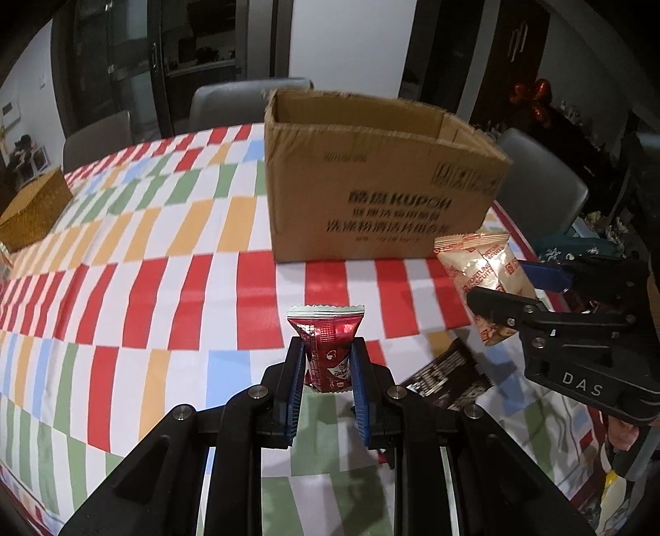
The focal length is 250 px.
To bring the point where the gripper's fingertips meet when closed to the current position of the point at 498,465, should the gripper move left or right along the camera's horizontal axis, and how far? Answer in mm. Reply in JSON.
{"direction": "right", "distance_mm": 45}

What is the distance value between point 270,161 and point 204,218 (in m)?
0.18

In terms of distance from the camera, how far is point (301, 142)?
0.16 metres

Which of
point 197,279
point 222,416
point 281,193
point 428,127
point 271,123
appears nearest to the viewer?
point 222,416

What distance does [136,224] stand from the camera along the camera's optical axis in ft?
0.97

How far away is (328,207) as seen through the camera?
212 mm

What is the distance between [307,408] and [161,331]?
0.521 ft

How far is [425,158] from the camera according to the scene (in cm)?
17.7

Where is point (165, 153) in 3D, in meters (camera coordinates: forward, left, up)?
(0.438, 0.367, 0.291)

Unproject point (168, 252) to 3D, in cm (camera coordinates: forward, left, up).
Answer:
(26.8, 19.5, 3.4)

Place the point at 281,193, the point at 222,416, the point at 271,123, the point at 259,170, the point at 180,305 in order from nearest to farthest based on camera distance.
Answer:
the point at 222,416, the point at 271,123, the point at 281,193, the point at 180,305, the point at 259,170

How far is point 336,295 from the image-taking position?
0.833 ft

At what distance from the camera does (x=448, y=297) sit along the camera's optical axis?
0.868ft

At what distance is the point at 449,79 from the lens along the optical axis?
195.4 centimetres

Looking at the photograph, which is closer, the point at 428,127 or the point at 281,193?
the point at 281,193

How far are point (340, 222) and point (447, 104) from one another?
119.58 inches

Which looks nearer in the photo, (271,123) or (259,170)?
(271,123)

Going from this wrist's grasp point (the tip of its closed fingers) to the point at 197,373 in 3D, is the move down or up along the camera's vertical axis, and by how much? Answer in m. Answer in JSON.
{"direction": "down", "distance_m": 0.047}

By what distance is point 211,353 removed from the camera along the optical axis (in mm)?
204

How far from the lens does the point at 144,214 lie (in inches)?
12.18

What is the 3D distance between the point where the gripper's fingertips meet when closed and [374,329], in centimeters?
11.4

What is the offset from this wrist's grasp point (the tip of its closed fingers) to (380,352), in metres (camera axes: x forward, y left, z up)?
(0.090, -0.049, -0.031)

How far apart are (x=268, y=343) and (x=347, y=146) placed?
0.17 metres

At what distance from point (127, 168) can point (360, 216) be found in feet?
1.84

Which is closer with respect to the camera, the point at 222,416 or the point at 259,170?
the point at 222,416

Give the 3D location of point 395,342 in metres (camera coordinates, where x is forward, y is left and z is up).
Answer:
(0.228, -0.065, -0.058)

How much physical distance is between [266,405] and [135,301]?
0.811 feet
